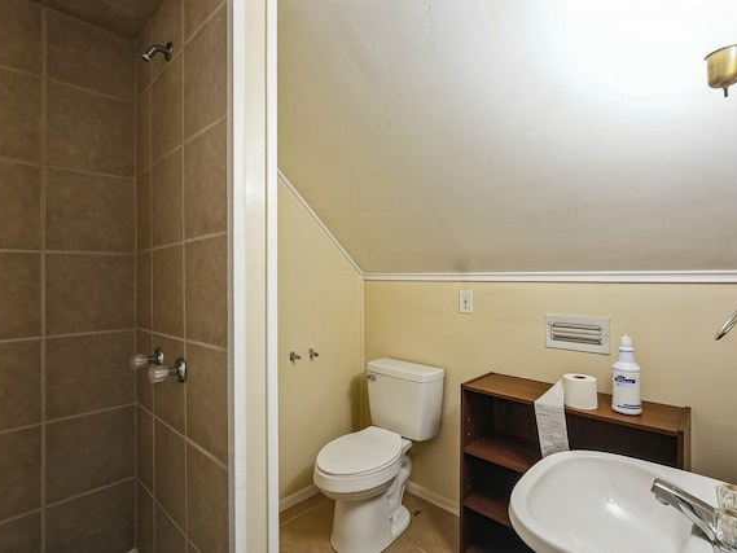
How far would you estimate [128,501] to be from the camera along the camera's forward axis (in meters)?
1.40

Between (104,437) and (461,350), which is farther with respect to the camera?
(461,350)

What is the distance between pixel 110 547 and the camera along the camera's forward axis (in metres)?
1.37

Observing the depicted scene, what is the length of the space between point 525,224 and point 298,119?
1.05 metres

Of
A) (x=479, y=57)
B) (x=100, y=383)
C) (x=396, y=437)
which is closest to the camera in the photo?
(x=479, y=57)

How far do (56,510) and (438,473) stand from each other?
1.64m

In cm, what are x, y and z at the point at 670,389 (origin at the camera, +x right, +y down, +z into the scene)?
(107, 40, 137)

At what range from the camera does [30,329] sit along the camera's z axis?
121cm

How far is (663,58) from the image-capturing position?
969mm

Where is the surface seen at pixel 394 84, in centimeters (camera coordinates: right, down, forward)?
(9, -65, 128)

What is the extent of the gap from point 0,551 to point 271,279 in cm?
129

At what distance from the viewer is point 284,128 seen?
5.64 feet

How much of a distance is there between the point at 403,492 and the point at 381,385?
23.6 inches

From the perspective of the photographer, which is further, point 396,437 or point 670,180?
point 396,437

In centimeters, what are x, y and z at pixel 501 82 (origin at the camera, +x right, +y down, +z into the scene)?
(40, -59, 115)

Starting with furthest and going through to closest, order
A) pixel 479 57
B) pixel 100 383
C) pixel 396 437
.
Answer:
pixel 396 437 > pixel 100 383 > pixel 479 57

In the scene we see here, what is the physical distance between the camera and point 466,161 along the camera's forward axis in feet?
4.58

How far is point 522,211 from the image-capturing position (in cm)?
148

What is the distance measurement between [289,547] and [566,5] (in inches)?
88.1

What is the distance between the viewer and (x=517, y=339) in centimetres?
172

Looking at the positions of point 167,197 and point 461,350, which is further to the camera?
point 461,350

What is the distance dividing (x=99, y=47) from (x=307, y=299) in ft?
4.47

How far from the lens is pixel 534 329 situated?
1674 millimetres
